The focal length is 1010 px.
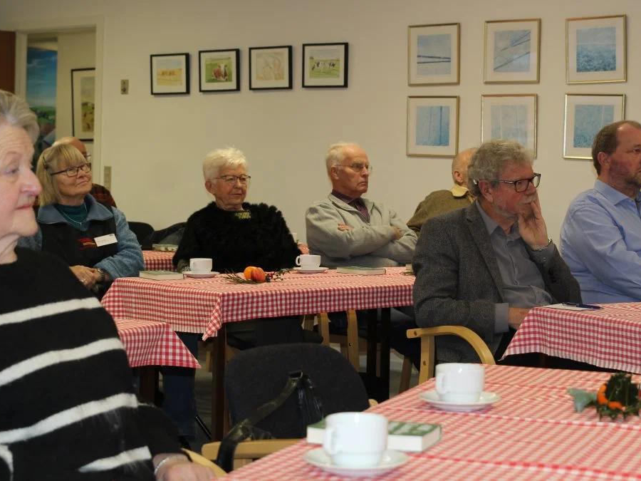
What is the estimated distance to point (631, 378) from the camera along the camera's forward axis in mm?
1978

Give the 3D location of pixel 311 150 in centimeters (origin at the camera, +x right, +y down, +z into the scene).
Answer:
(-7, -69, 772)

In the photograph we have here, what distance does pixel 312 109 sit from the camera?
7.67 metres

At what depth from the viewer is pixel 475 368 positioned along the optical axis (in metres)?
1.97

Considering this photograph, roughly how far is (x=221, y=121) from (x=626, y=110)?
3291 millimetres

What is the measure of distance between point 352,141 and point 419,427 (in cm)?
592

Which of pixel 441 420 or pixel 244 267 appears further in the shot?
pixel 244 267

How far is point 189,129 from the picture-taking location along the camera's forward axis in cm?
838

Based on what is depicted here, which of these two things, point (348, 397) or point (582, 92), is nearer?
point (348, 397)

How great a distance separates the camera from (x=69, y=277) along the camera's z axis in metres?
1.88

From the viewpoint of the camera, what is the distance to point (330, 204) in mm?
5942

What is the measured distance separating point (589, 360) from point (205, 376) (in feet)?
13.0

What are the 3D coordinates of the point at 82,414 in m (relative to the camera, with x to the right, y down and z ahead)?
(-0.41, 0.30, 1.73)

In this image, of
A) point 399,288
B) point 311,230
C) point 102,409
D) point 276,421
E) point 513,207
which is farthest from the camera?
point 311,230

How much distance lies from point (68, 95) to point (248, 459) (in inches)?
350

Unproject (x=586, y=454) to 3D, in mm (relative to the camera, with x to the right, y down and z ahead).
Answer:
(428, 344, 1616)

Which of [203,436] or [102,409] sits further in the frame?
[203,436]

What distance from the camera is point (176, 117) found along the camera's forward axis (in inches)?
332

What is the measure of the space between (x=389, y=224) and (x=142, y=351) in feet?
9.60

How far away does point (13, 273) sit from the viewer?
1772mm

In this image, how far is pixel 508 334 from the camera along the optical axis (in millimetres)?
3901

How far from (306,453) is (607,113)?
5.33m

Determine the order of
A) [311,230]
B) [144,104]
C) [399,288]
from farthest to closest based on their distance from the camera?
1. [144,104]
2. [311,230]
3. [399,288]
